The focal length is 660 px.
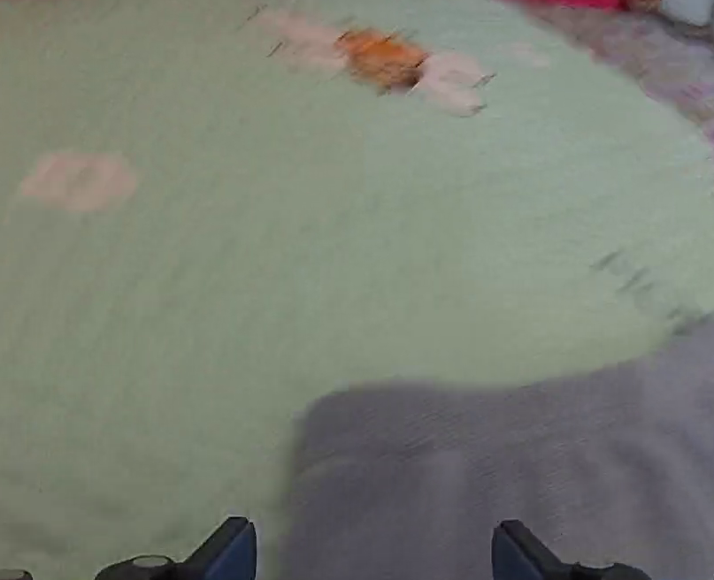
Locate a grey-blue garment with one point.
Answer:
(644,472)

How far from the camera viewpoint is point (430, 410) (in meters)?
0.22

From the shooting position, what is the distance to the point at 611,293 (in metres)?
0.32

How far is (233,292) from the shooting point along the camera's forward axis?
9.37 inches

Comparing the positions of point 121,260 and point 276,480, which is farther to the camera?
point 121,260

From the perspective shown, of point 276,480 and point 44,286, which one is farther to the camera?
point 44,286

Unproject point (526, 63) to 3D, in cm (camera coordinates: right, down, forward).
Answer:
(15.4, -21.4, 57.5)

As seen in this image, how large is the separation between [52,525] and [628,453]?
0.21 meters

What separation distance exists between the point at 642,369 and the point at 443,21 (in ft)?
1.41

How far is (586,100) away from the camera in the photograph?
55.4cm

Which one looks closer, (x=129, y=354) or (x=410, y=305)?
(x=129, y=354)

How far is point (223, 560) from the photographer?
3.87 inches

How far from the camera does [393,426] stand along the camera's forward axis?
0.21 m

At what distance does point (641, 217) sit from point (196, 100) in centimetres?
28.6

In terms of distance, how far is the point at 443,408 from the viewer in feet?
0.74

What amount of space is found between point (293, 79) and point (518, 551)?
339 mm

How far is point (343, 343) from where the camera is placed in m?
0.24

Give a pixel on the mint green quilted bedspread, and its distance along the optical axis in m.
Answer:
(218, 258), 0.249 m

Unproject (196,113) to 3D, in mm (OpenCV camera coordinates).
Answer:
(-82, -92, 326)
